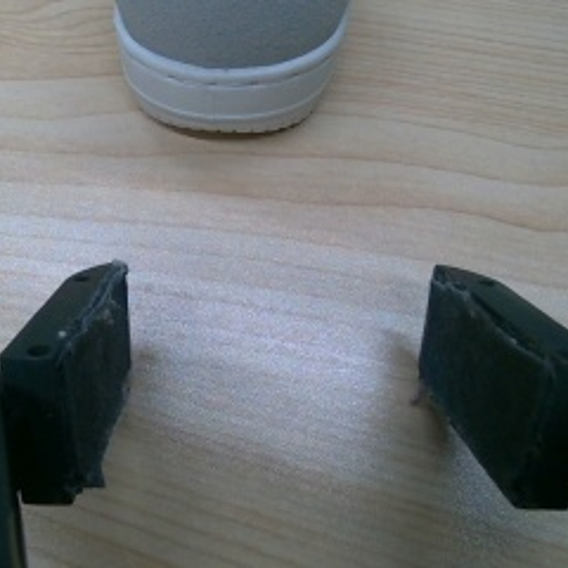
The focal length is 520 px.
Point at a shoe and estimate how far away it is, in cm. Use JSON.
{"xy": [228, 60], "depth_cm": 11.6}
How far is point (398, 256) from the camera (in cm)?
12.1
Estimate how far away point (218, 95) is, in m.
0.123
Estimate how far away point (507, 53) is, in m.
0.156
